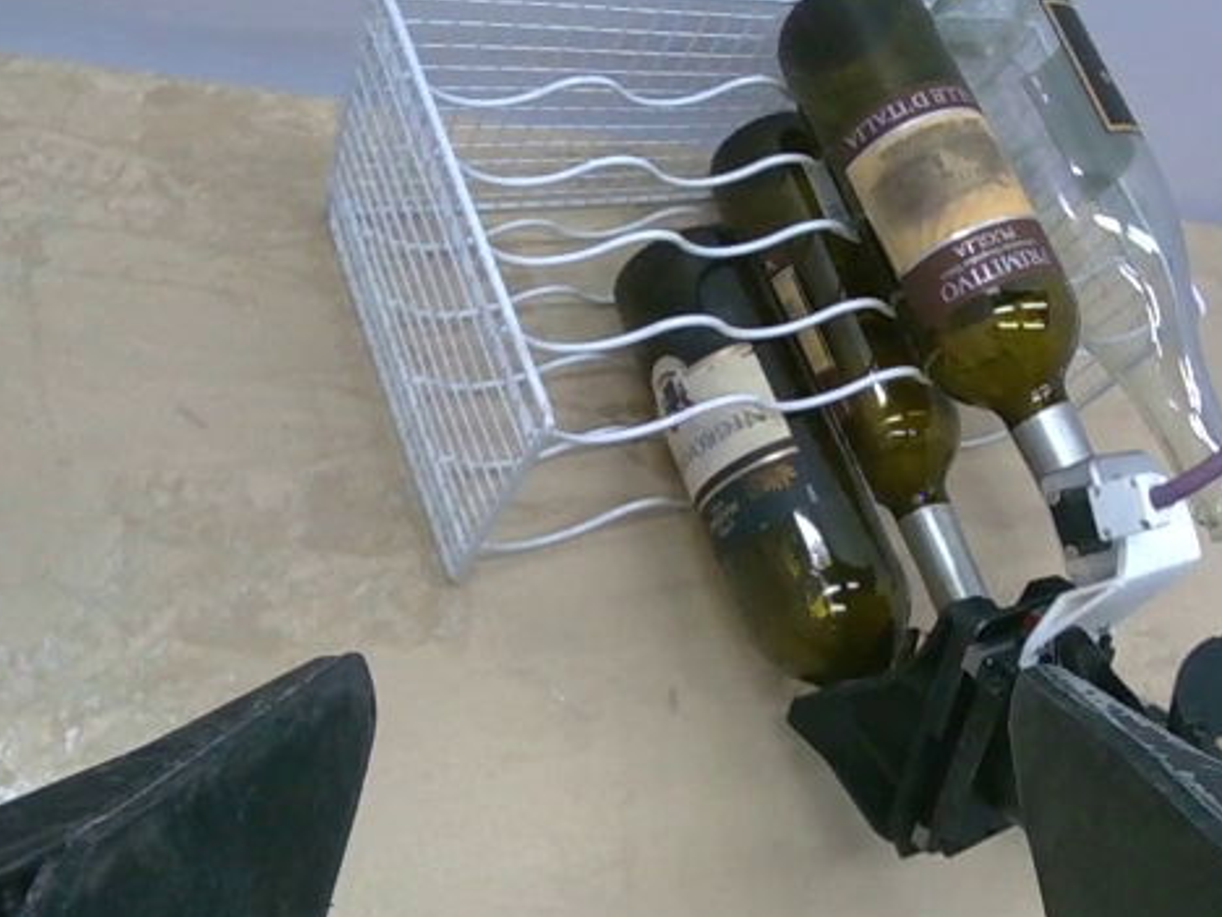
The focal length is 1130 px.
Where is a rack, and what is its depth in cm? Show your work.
Pixel: (549, 92)
Endpoints: (354, 296), (786, 154)
Span in pixels = √((786 - 354)² + (296 - 154)²) = 455 px
True span ≈ 21.0 cm
Distance from the camera = focal length × true span / span in pixels = 1130 × 21.0 / 455 = 52.2 cm
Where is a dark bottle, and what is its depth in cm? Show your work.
Pixel: (881, 92)
Endpoints: (886, 253), (1022, 187)
Span in pixels = √((1022 - 886)² + (253 - 187)²) = 151 px
True span ≈ 6.6 cm
Distance from the camera = focal length × true span / span in pixels = 1130 × 6.6 / 151 = 49.4 cm
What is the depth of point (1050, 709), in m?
0.132
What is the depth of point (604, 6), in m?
0.478
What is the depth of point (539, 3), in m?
0.463
